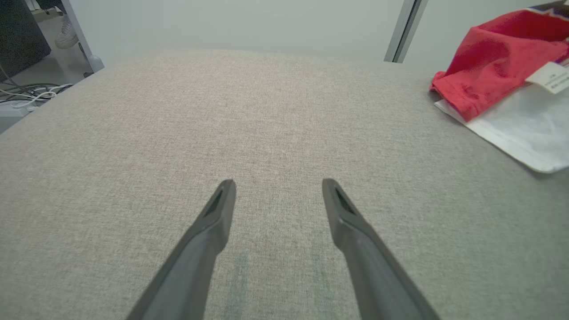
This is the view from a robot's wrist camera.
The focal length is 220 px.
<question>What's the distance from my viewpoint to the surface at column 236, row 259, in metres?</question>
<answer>about 0.139 metres</answer>
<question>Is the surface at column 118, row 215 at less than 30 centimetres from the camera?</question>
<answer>yes</answer>
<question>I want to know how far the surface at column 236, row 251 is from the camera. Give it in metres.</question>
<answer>about 0.142 metres</answer>
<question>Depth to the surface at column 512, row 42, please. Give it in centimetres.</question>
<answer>about 20.9 centimetres</answer>
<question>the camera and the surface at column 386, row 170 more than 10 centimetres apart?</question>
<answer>yes</answer>
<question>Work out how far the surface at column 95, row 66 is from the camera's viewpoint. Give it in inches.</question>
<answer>about 28.1 inches</answer>
